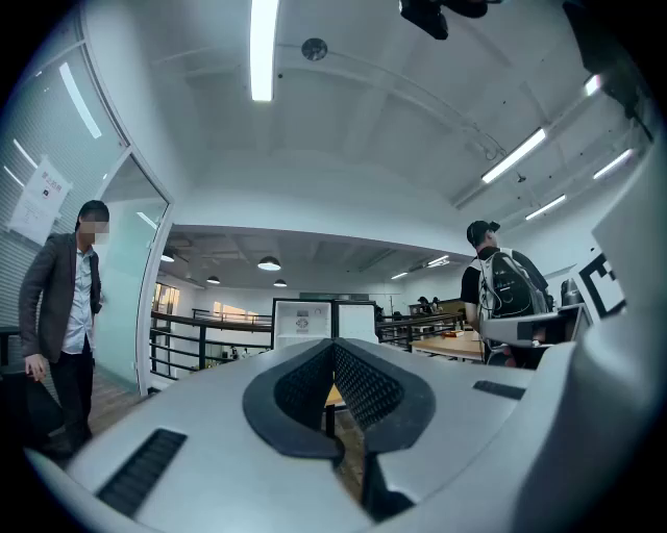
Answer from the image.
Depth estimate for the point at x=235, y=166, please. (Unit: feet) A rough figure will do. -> 7 feet
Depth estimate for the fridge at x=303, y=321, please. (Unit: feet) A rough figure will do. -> 4 feet
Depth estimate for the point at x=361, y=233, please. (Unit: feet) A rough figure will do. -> 7 feet
